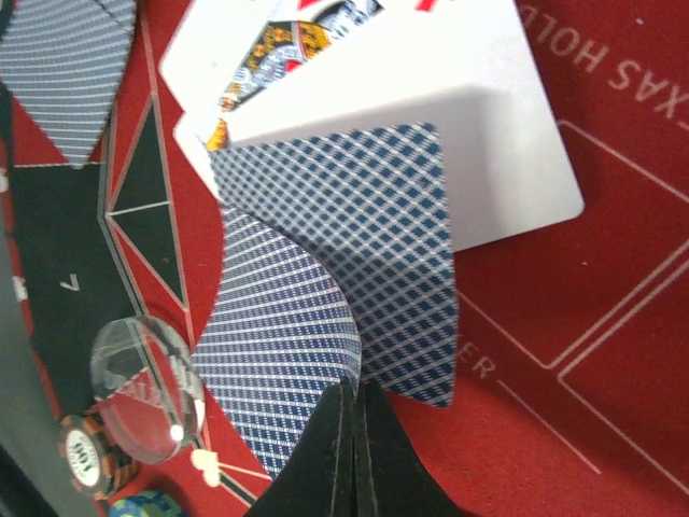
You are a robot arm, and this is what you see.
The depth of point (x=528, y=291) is 0.10 m.
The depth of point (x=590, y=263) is 0.09 m.
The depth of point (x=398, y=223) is 0.10 m.
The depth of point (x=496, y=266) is 0.10 m.
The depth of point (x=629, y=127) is 0.08 m.
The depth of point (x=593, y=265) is 0.09 m.
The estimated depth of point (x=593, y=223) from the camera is 0.09 m.
